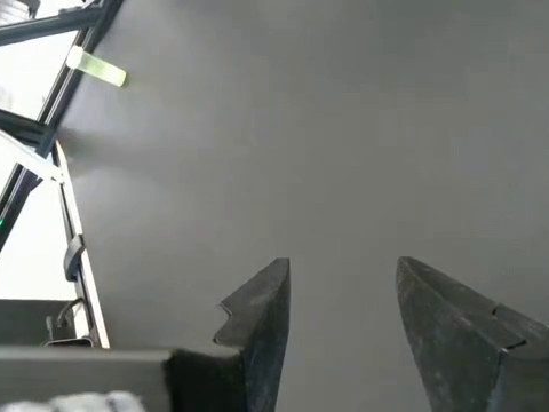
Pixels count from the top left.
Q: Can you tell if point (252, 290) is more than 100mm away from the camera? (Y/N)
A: N
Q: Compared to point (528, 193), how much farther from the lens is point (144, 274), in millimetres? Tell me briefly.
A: Point (144, 274) sits 214mm further back.
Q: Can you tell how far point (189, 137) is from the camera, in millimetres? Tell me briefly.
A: Approximately 366mm.
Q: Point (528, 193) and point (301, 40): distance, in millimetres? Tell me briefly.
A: They're about 199mm apart.
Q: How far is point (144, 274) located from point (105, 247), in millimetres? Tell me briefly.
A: My estimate is 99mm.
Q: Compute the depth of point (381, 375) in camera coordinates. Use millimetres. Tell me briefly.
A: Around 188mm.
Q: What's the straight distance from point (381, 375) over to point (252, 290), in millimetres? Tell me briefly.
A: It comes to 141mm.
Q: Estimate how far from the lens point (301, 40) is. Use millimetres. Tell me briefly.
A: Maybe 284mm.
